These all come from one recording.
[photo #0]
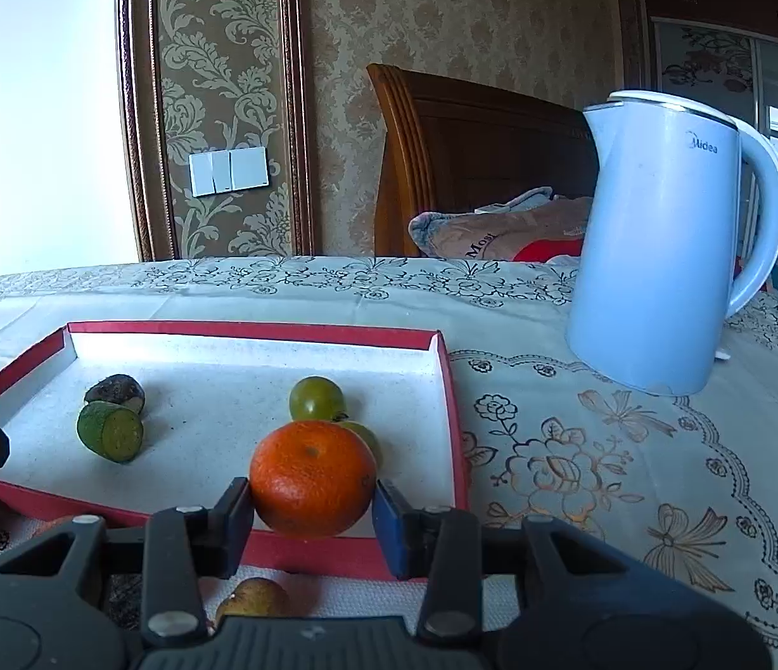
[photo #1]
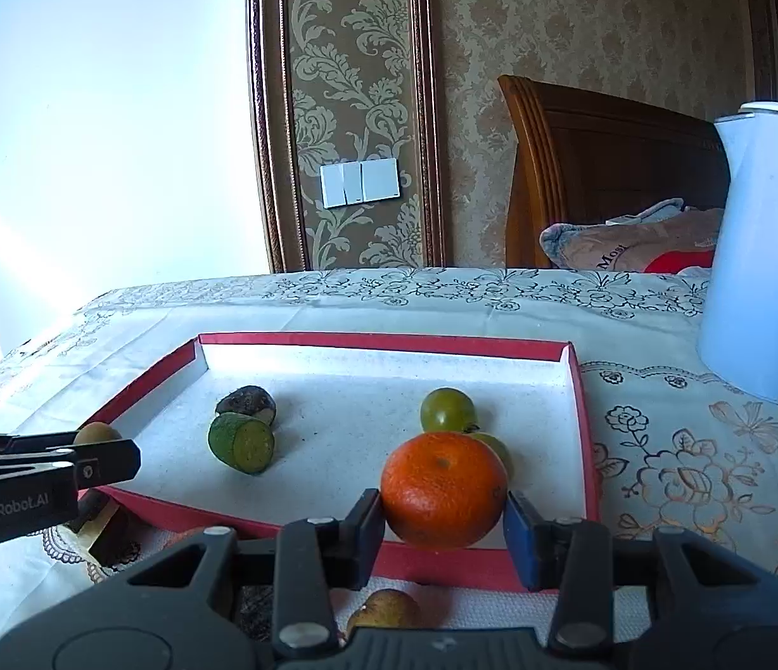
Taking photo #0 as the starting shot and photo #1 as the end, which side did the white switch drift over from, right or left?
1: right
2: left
2
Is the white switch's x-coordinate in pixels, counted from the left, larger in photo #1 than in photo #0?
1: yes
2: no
1
